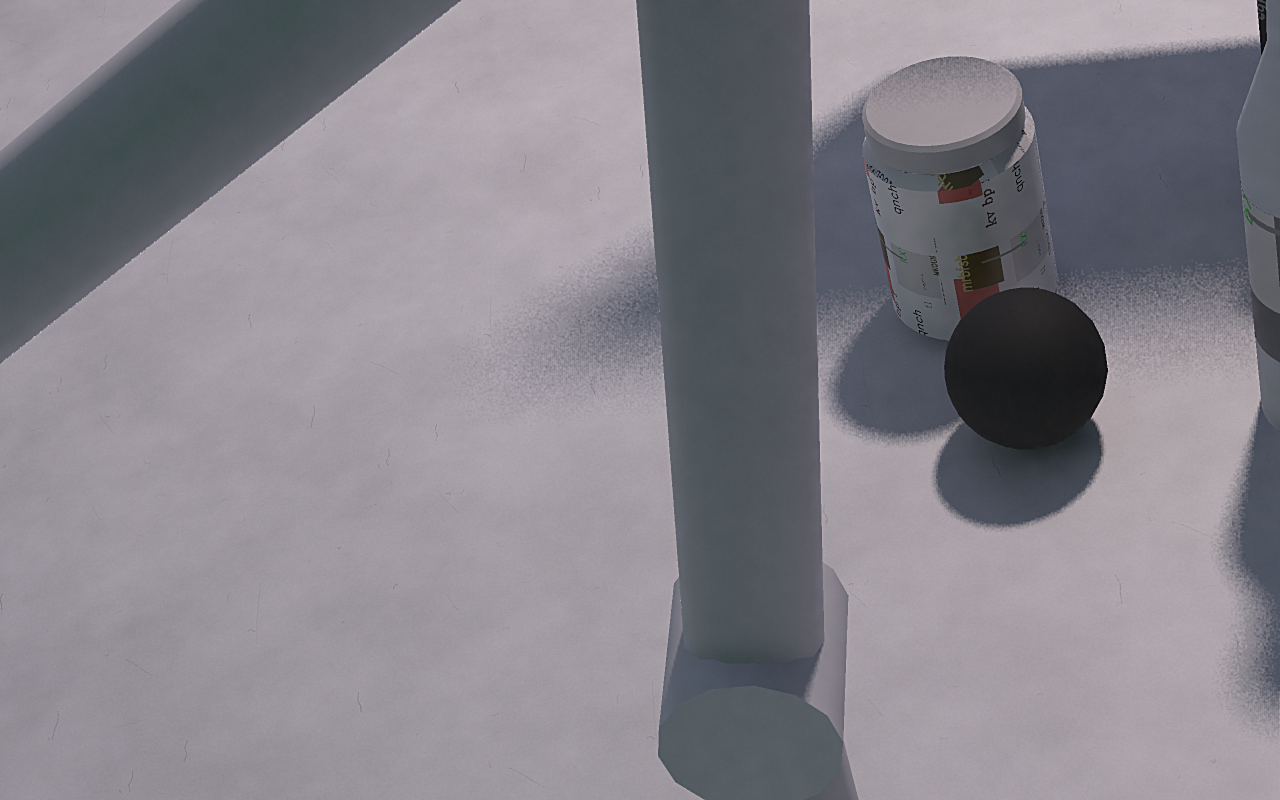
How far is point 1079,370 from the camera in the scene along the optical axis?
106.0 centimetres

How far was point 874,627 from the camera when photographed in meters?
1.043

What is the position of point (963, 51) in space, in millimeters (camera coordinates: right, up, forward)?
(163, 176, 1330)

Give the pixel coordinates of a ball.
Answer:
(1025, 368)

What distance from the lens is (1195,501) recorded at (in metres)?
1.056

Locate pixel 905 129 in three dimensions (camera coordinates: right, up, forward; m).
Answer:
(0.111, 0.113, 1.103)

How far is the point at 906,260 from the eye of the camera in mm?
1136

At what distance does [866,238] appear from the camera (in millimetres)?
1232

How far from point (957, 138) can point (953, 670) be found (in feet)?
0.738

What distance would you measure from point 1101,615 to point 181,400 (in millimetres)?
468

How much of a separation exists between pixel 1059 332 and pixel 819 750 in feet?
1.052

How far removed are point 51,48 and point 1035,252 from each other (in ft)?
2.188

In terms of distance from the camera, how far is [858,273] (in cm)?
121.4

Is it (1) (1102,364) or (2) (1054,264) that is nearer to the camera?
(1) (1102,364)

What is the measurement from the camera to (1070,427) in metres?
1.071

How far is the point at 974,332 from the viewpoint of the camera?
1069 mm

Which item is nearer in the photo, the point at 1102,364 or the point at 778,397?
the point at 778,397

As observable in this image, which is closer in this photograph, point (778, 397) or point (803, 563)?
point (778, 397)
